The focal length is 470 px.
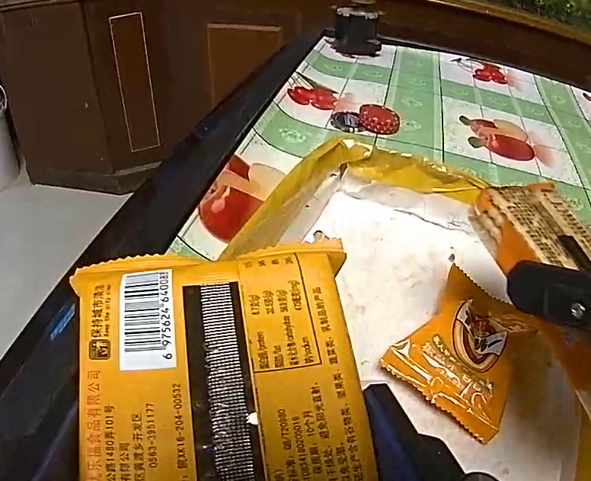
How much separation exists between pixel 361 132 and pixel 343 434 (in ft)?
1.128

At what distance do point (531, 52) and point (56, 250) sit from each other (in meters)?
1.542

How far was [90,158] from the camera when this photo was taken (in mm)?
1484

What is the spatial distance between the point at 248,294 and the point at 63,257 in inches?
55.21

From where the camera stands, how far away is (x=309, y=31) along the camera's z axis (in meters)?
0.628

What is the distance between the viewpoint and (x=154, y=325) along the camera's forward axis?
11.0 centimetres

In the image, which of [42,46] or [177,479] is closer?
[177,479]

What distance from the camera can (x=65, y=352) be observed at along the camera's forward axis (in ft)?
0.669

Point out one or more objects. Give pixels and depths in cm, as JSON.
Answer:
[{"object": "cracker pack", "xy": [537, 219], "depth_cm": 17.3}, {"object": "yellow snack pack", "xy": [218, 408], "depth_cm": 9.9}, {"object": "white box", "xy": [391, 258], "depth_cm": 28.1}, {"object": "small orange sachet", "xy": [458, 357], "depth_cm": 20.9}]

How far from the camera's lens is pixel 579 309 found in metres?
0.128

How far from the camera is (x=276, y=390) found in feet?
0.340

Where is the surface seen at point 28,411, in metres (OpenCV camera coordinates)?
(-0.120, 0.078, 0.178)

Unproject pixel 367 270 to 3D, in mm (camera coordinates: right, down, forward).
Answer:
(42, 17, 272)

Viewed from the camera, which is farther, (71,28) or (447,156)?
(71,28)

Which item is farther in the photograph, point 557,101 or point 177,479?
point 557,101

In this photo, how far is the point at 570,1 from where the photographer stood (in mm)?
1048

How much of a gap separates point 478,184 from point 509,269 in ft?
0.424

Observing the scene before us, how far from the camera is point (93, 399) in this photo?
0.094 metres
